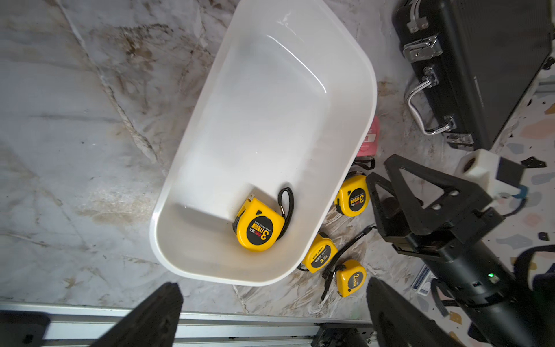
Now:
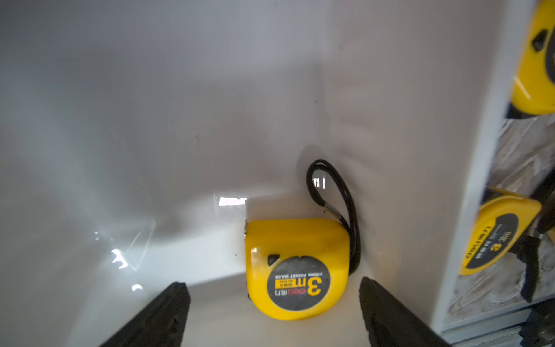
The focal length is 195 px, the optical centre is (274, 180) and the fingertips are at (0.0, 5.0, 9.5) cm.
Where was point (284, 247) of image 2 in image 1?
[264, 211]
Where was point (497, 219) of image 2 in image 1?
[325, 246]
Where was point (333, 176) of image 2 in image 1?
[290, 197]
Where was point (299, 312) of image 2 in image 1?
[252, 245]
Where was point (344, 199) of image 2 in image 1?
[289, 207]
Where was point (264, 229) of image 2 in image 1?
[258, 200]
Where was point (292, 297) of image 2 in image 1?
[254, 235]
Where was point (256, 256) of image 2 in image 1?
[253, 206]
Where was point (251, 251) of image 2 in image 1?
[252, 203]
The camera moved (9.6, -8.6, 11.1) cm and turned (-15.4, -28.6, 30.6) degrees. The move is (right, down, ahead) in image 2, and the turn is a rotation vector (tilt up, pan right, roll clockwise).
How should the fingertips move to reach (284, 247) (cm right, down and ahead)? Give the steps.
Same point in image 1: (264, 211)
Lens distortion: small
With the camera's turn undone = (264, 211) rotated by (15.4, 28.6, -30.6) degrees = (368, 133)
Shift in y = 133 - 247 = -114 px
Pixels from centre = 133 - 180 = -47 px
Depth = (focal length * move down - pixels from centre * move ahead) / shift = (195 * (-8.6) - (-47) * 11.1) / (-114) = (-1677 - (-521.7)) / (-114) = -1155.3 / (-114) = 10.1 cm
Right of the camera: about 0.5 cm
Down from the camera: about 3.3 cm
Offset = (right, down, depth) - fingertips = (0.5, 3.3, 10.1) - (0.0, 5.0, 9.5) = (0.5, -1.7, 0.6) cm
Between the fingers? maybe
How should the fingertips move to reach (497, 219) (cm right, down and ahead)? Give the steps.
Same point in image 1: (325, 246)
Lens distortion: small, but non-square pixels can throw off triangulation
Depth: about 11.2 cm
Right of the camera: about 12.9 cm
Down from the camera: about 2.1 cm
Offset = (right, down, depth) - fingertips = (12.9, 2.1, 11.2) - (0.0, 5.0, 9.5) = (12.9, -2.9, 1.7) cm
Between the fingers? no
